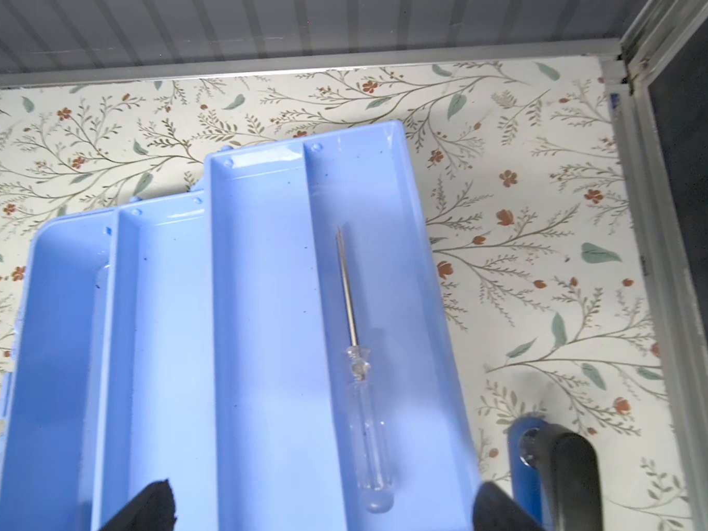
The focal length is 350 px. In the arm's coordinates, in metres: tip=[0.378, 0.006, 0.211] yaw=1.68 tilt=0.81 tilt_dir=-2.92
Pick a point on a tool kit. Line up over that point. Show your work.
Tool kit: at (263, 323)
Where the gripper would land: (337, 471)
Offset right in the image ~ -0.043 m
Offset up in the image ~ 0.075 m
Image right, in the arm's axes = (cos(yaw), sin(yaw)) = (cos(1.68), sin(1.68)) = (-0.109, 0.994)
Image up, in the arm's axes = (-sin(yaw), cos(yaw)) = (-0.994, -0.109)
Move = offset right * image right + offset up * image up = -0.043 * (-0.109, 0.994) + 0.075 * (-0.994, -0.109) = (-0.070, -0.051) m
Goal = tip + move = (0.378, 0.006) + (-0.070, -0.051) = (0.308, -0.045) m
Distance to move = sqrt((-0.070)**2 + (-0.051)**2) = 0.087 m
Already lined up (within 0.02 m)? 0.087 >= 0.02, so no
